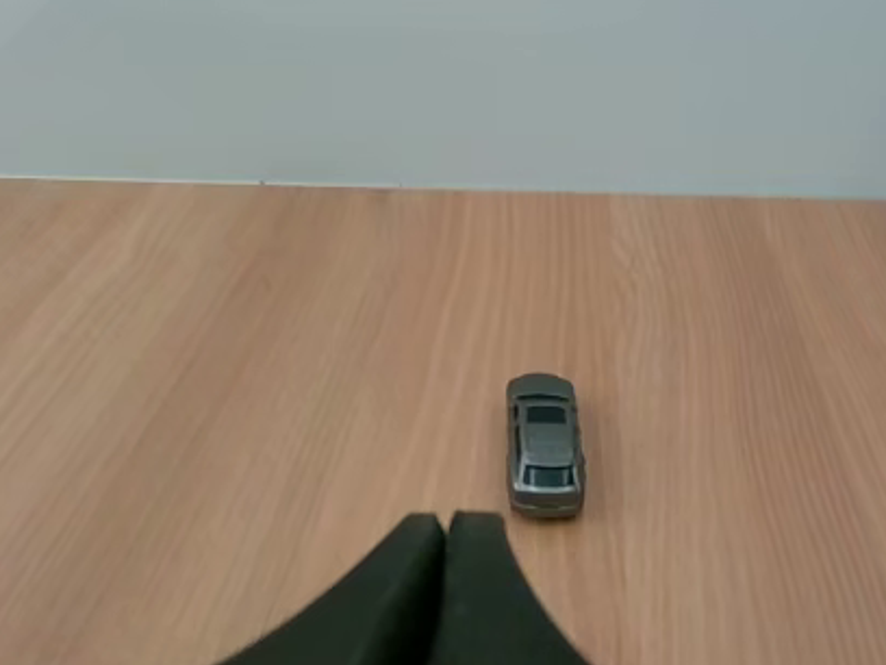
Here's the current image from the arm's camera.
### Edge to edge, how wide is the car? Reply in plain English.
Just about 2.4 cm.

### The car is how far from the camera? Reply in plain English.
Somewhere near 29.8 cm.

